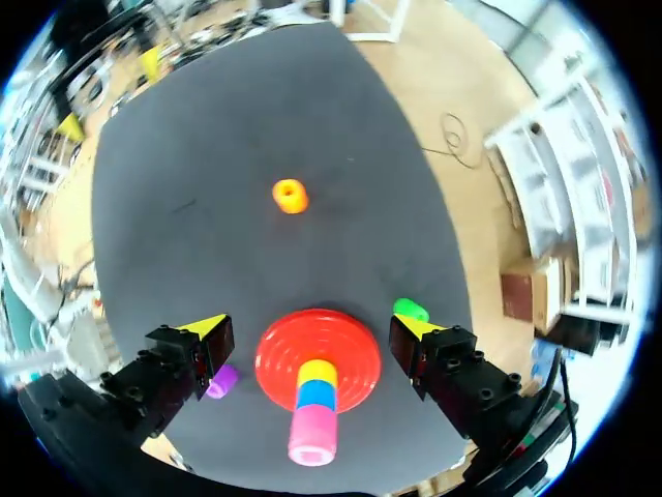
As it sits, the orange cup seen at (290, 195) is 5.4cm tall.
